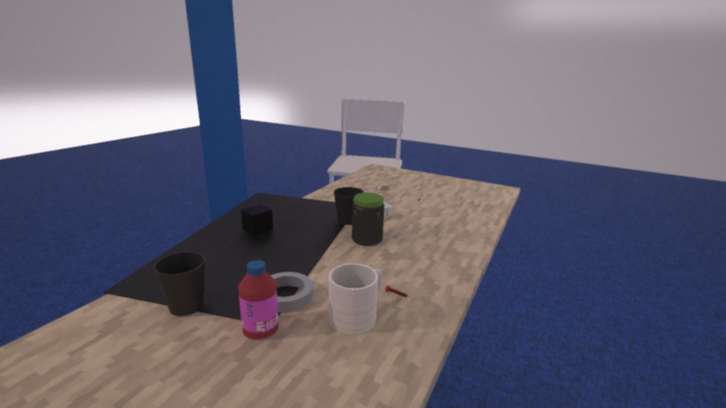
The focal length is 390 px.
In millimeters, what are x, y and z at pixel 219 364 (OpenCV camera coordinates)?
(-226, 255, 622)

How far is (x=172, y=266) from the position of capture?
0.751 meters

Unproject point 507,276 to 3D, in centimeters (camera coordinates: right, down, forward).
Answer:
(80.5, 40.4, 218.9)

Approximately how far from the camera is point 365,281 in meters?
0.750

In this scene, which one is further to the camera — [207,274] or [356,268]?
[207,274]

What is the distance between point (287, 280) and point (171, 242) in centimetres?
191.7

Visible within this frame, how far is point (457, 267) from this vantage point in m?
0.932

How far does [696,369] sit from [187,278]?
192.9 cm

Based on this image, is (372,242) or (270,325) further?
(372,242)

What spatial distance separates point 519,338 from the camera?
1.705m

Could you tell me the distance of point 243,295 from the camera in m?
0.649

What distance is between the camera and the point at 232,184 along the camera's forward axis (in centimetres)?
232.6

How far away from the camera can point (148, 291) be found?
0.796 meters

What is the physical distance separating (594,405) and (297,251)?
1216mm

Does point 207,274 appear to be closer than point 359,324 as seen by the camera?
No

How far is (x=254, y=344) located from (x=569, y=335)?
156.6cm

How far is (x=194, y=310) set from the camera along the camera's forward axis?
73.6cm
